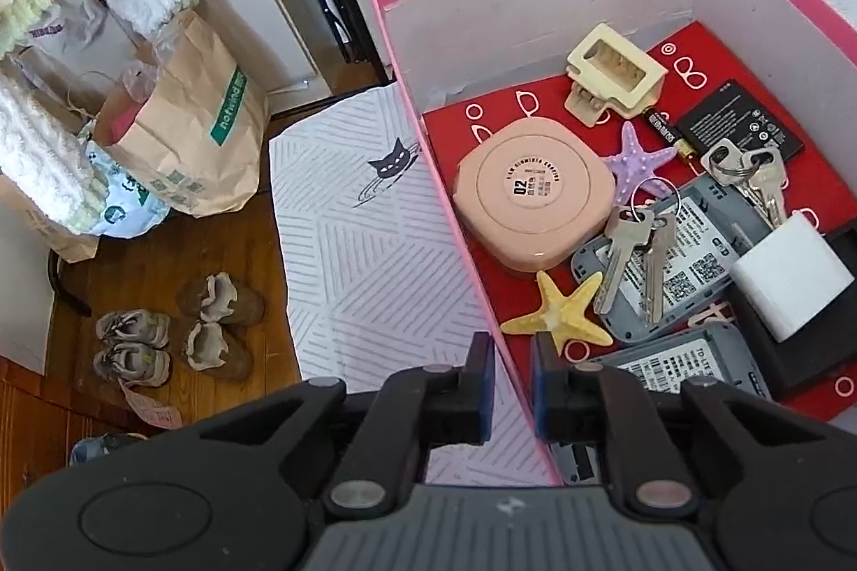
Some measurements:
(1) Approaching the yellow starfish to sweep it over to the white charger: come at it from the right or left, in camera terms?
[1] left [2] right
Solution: 1
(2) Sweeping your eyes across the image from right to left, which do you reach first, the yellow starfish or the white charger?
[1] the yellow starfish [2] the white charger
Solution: 2
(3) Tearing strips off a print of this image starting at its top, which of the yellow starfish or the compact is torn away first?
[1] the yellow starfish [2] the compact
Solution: 2
